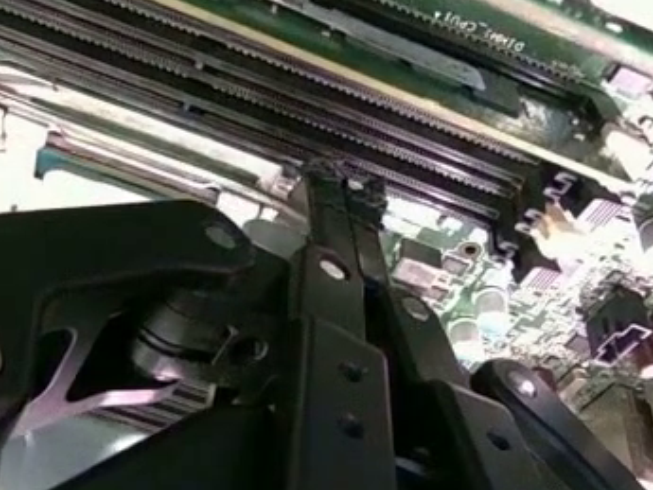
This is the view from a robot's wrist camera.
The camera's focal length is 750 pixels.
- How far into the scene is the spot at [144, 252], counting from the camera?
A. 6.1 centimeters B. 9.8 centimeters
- B
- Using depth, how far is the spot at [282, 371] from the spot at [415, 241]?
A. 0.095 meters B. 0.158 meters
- A
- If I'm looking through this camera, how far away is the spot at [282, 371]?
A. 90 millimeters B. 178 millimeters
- A
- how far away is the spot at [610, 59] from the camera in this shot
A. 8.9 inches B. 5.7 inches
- B
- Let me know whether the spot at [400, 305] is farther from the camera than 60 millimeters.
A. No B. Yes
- B
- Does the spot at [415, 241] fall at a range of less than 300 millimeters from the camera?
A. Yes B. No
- A
